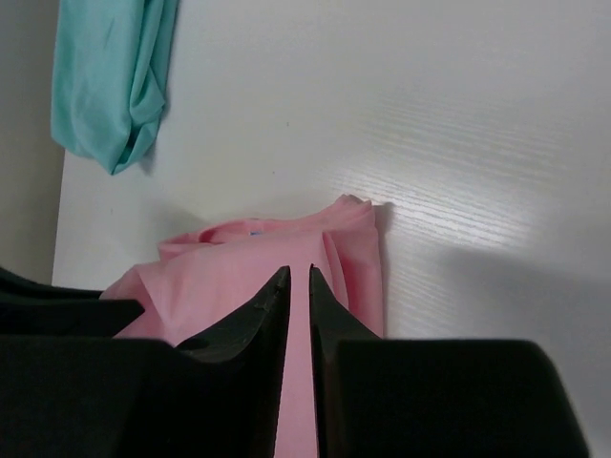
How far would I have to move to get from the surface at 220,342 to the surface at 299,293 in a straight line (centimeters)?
around 15.7 centimetres
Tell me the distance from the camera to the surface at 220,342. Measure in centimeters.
around 7.6 centimetres
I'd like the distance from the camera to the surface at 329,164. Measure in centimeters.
around 26.1 centimetres
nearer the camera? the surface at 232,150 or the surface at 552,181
the surface at 552,181
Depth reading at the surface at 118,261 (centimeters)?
around 44.2 centimetres
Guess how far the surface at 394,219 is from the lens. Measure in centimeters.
around 23.2 centimetres
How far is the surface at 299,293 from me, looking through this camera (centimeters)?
around 23.2 centimetres
